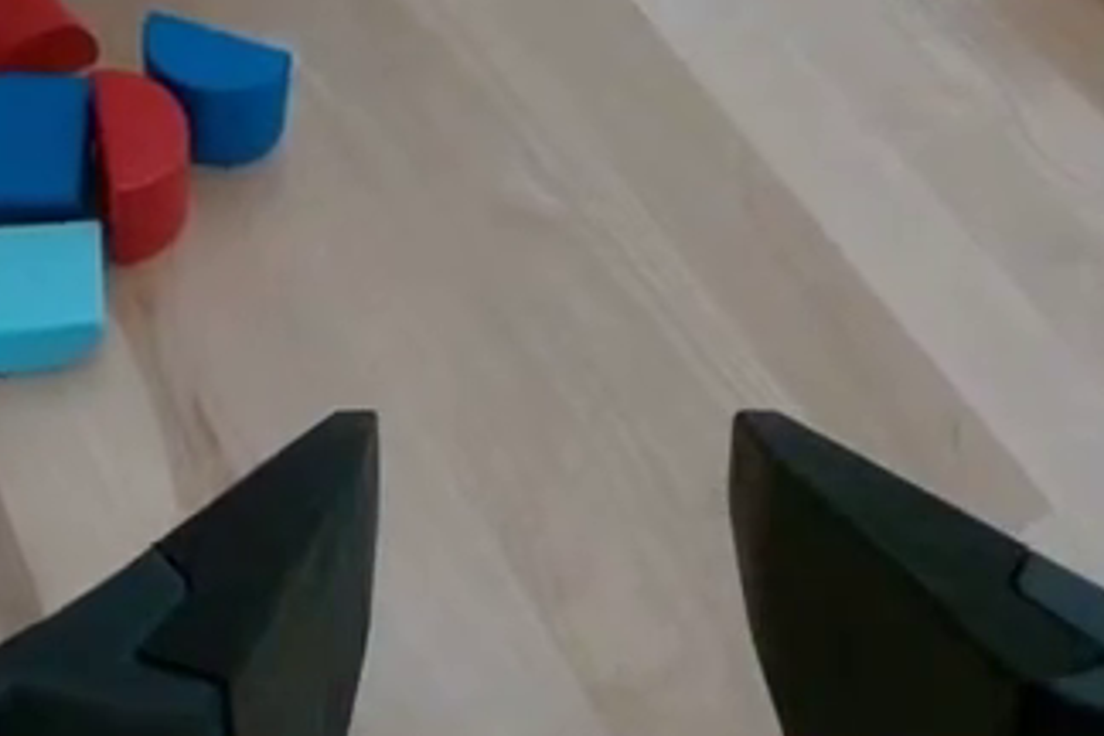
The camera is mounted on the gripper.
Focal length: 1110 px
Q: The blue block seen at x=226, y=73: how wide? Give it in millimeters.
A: roughly 29 mm
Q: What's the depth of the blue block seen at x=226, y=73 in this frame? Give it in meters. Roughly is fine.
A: It's about 0.28 m away.
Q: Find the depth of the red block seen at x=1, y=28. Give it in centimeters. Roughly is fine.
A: It's roughly 28 cm from the lens.
